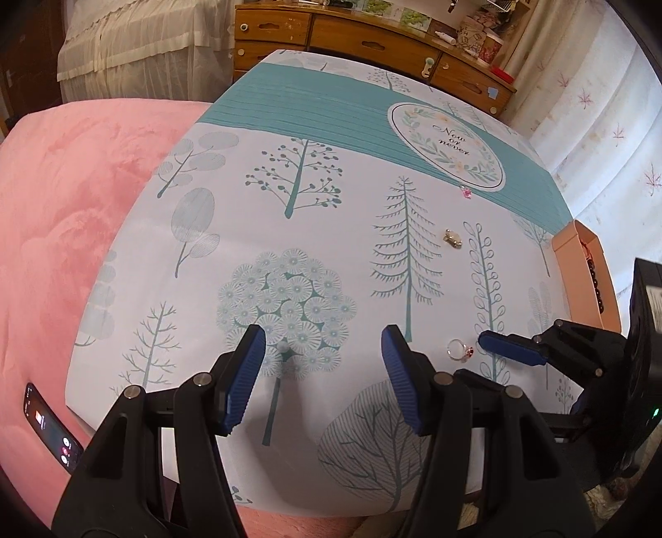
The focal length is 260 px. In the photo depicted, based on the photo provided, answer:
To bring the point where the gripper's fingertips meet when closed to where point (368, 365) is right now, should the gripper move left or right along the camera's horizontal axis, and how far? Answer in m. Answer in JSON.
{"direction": "right", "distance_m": 0.028}

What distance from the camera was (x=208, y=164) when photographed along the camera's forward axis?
0.21 meters

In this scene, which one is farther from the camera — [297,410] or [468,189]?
[468,189]

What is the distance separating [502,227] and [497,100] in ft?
3.03

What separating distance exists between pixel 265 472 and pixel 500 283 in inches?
9.79

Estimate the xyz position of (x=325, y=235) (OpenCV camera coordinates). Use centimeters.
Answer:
(0.1, -1.9, 19.3)

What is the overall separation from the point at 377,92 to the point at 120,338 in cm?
46.1

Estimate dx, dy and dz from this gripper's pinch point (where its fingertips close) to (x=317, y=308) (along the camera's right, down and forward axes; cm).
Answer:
(-0.4, -0.3, 3.5)

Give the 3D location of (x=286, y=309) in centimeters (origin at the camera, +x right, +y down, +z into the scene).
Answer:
(-2.4, 3.2, 16.1)

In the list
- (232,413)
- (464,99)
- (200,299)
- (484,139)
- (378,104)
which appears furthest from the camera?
(464,99)

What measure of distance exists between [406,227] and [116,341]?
0.804ft

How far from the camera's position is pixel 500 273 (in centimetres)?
20.9

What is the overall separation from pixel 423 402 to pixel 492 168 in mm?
377

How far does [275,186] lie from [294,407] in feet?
0.56

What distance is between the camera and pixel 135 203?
17.6cm

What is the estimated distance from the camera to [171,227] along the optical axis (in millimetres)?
173

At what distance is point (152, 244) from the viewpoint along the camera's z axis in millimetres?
163

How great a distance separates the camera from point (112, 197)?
31.5 cm

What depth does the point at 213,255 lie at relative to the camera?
169mm

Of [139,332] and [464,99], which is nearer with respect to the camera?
[139,332]

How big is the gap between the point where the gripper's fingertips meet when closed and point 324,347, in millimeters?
30

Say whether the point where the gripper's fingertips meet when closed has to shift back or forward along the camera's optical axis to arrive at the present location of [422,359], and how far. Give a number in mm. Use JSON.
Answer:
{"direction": "back", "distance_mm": 41}

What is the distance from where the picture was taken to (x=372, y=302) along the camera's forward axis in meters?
0.17

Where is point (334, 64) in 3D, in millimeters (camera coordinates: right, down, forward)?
(20, -386, 390)

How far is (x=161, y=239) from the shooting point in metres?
0.17

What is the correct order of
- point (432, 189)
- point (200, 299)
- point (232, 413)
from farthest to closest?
point (432, 189) > point (200, 299) > point (232, 413)
